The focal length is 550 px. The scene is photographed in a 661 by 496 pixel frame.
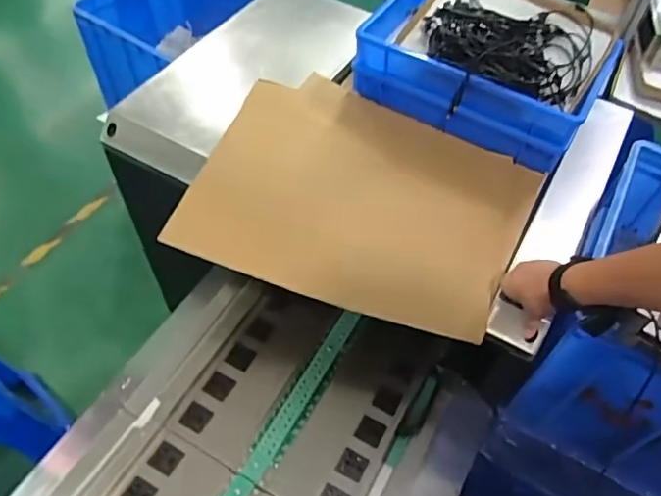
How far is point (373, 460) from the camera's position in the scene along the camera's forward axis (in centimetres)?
82.5

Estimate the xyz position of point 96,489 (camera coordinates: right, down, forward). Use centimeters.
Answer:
(-33.2, 34.5, 78.2)

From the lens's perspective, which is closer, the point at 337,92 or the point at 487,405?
the point at 487,405

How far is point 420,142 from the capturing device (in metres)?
1.036

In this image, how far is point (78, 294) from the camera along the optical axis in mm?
1634

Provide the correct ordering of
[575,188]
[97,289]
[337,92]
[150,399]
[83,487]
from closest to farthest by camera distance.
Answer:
1. [83,487]
2. [150,399]
3. [337,92]
4. [575,188]
5. [97,289]

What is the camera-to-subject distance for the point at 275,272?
32.24 inches

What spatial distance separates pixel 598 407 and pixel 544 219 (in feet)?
1.695

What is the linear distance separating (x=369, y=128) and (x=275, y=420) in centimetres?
54.6

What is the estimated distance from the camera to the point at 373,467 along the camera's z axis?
2.677 feet

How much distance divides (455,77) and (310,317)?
1.613 feet

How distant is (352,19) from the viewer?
1.259 meters

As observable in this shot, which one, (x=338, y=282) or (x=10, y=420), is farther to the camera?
(x=10, y=420)

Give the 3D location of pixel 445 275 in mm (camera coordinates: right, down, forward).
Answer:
(185, 45, 865)

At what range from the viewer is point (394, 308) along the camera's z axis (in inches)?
32.34

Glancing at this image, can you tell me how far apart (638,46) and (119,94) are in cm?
134.3

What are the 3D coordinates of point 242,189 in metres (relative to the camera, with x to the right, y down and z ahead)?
(-0.137, -0.091, 0.867)

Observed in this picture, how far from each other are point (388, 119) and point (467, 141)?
6.17 inches

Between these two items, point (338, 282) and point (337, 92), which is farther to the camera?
point (337, 92)

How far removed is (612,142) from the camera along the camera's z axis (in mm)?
1122

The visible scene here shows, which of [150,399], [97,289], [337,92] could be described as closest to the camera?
[150,399]

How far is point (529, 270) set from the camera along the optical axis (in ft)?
2.493

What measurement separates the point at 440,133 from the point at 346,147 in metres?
0.207
